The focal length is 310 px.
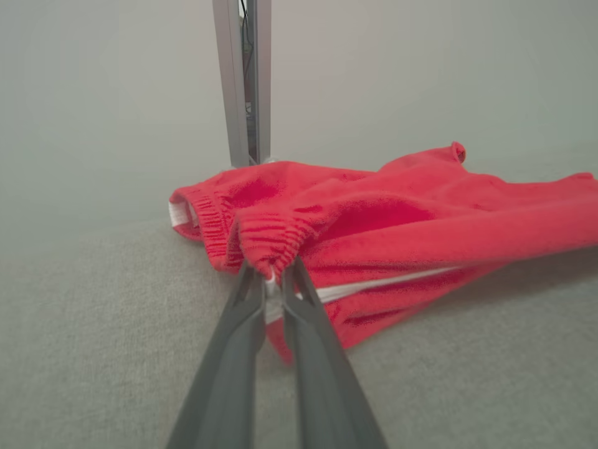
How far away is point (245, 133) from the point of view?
479mm

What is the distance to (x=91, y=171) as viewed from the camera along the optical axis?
1.383 feet

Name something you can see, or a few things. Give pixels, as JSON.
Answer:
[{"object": "gathered elastic waistband", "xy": [265, 241]}, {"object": "metal post", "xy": [232, 82]}]

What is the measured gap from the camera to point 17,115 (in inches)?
13.73

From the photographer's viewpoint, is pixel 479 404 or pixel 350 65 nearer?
pixel 479 404

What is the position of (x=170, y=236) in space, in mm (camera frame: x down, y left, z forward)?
(9, 96, 223)

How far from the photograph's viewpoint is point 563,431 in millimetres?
131

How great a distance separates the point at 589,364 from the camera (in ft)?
0.510

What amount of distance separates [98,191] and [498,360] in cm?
50.7

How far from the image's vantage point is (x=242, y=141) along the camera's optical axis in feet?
1.596

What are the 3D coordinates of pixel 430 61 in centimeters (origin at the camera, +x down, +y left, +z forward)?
(-26.3, -21.2, 51.3)

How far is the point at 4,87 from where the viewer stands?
1.075 feet

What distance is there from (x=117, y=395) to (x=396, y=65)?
54.7 cm

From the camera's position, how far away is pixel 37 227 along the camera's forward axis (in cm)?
42.9

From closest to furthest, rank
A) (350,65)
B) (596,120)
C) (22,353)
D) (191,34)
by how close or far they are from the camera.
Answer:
(22,353)
(191,34)
(350,65)
(596,120)

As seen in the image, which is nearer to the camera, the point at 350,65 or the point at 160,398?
the point at 160,398

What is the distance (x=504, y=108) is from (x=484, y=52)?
0.146 metres

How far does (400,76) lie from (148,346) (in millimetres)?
530
